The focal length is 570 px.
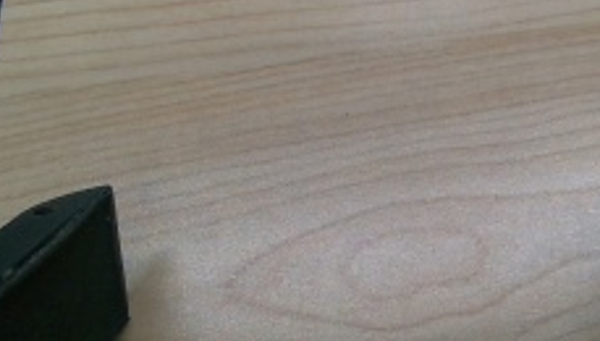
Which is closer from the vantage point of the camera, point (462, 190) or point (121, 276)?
point (121, 276)

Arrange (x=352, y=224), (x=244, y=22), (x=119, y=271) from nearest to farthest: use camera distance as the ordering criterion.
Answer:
(x=119, y=271), (x=352, y=224), (x=244, y=22)

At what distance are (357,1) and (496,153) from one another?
4.8 centimetres

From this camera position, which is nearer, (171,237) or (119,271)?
(119,271)

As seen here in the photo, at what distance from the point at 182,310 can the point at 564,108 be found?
3.35 inches

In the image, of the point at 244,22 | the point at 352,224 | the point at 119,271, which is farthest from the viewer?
the point at 244,22

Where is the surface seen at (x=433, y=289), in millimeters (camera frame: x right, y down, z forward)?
(24, 21, 100)

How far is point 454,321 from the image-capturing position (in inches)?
3.82

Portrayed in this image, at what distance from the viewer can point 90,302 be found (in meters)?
0.079

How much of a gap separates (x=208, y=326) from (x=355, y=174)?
0.039 meters

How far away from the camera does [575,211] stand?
0.341 feet

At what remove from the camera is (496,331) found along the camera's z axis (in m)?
0.095

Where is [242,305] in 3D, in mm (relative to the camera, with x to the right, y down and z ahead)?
(-10, 24, 101)

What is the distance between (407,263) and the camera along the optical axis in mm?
102

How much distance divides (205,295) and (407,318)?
3.6cm

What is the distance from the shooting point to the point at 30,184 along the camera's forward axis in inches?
4.53

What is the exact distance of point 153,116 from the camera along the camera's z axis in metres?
0.120

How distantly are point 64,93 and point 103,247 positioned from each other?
0.178ft

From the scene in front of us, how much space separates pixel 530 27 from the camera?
0.405 ft

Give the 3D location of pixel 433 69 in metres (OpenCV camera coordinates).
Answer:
(0.029, -0.022, 0.120)

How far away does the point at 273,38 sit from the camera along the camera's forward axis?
12.7 cm

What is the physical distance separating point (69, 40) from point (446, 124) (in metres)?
0.084

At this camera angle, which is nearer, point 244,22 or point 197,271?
point 197,271
